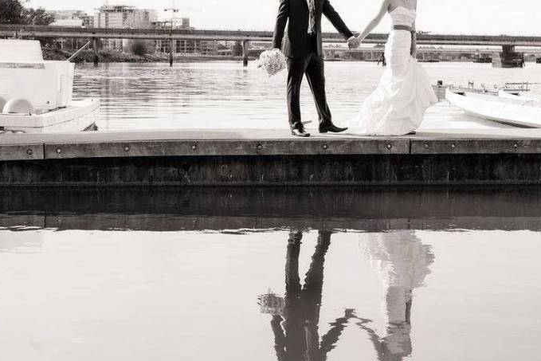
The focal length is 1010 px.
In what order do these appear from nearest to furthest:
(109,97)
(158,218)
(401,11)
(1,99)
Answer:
(158,218) → (401,11) → (1,99) → (109,97)

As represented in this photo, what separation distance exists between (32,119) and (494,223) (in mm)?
7588

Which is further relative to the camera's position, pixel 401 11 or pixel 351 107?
pixel 351 107

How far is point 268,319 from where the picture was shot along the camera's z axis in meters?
5.75

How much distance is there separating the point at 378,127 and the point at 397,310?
5998mm

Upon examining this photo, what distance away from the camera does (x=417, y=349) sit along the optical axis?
510 cm

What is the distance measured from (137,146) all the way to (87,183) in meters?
0.83

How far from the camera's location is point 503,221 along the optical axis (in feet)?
30.6

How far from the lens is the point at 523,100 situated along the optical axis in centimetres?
2560

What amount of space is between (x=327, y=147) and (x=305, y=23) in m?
1.41

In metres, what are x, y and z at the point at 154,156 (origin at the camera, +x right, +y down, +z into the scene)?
(-1.32, -0.27, 11.51)

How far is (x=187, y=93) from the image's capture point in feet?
154

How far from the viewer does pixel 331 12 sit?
11.6 meters

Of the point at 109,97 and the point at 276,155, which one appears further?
the point at 109,97

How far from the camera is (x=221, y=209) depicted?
10.0 metres

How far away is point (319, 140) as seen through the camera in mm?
11278

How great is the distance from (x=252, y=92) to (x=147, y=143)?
3859 centimetres

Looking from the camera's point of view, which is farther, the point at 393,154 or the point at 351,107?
the point at 351,107

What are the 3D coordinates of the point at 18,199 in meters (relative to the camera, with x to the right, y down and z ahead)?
(-2.66, 0.20, 10.69)

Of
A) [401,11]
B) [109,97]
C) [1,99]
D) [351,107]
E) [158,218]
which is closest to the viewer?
[158,218]

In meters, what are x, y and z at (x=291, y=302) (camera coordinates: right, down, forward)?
(0.13, 0.75, 6.16)

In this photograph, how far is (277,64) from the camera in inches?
467

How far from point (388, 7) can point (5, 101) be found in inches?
266
